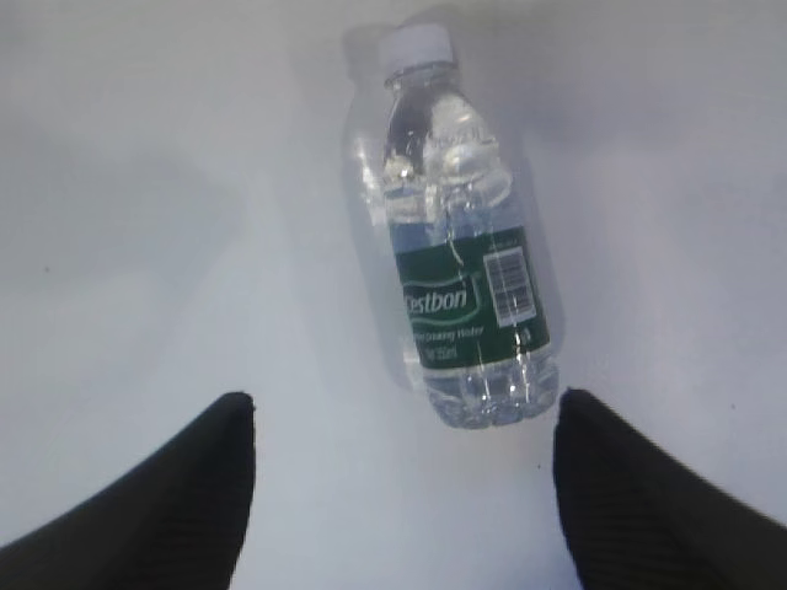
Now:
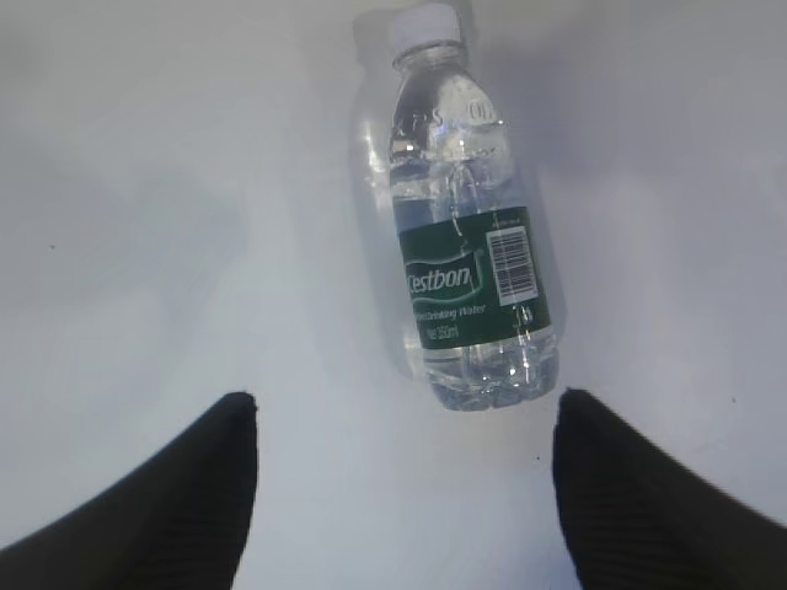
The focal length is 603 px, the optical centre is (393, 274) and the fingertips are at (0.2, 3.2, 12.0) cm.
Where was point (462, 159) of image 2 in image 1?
[457, 182]
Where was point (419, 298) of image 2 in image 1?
[417, 318]
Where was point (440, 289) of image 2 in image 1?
[438, 311]
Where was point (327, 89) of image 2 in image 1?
[319, 105]
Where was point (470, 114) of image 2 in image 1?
[464, 136]
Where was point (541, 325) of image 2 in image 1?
[540, 343]
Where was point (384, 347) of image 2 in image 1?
[382, 360]
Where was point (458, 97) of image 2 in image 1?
[451, 118]
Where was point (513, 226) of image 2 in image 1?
[510, 248]
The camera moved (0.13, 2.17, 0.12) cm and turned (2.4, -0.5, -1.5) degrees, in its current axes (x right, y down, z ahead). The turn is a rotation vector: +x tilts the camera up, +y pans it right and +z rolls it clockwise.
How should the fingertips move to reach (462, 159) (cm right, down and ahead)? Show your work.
In image 1: (457, 182)
Lens distortion: small
Without the rotation = (457, 182) rotated by (-2.4, 0.5, 1.5) degrees = (464, 209)
Disparity in y = 209 - 159 = 50 px
Pixels from centre = 209 - 274 = -65 px
Depth = (focal length · move down - pixels from centre · move ahead) / disparity = (603 · 2.17 - (-65) · 0.12) / 50 = (1308.51 - (-7.8)) / 50 = 1316.31 / 50 = 26.3 cm
Right of the camera = (x - centre x) · depth / focal length = (462 - 393) · 26.3 / 603 = 3.0 cm
Down from the camera = (y - centre y) · depth / focal length = (159 - 274) · 26.3 / 603 = -5.0 cm
From the fingertips = (right, down, depth) - fingertips = (3.0, -5.0, 26.3) - (0.2, 3.2, 12.0) = (2.8, -8.2, 14.3) cm
Would closing now pinch that exact spot? no
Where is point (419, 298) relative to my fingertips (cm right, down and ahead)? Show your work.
In image 1: (417, 318)
Lens distortion: small
Without the rotation = (417, 318) rotated by (-2.4, 0.5, 1.5) degrees = (421, 344)
Disparity in y = 344 - 298 = 46 px
Pixels from centre = 344 - 274 = 70 px
Depth = (focal length · move down - pixels from centre · move ahead) / disparity = (603 · 2.17 - 70 · 0.12) / 46 = (1308.51 - 8.4) / 46 = 1300.11 / 46 = 28.3 cm
Right of the camera = (x - centre x) · depth / focal length = (419 - 393) · 28.3 / 603 = 1.2 cm
Down from the camera = (y - centre y) · depth / focal length = (298 - 274) · 28.3 / 603 = 1.1 cm
From the fingertips = (right, down, depth) - fingertips = (1.2, 1.1, 28.3) - (0.2, 3.2, 12.0) = (1.0, -2.1, 16.3) cm
Would closing now pinch that exact spot? no
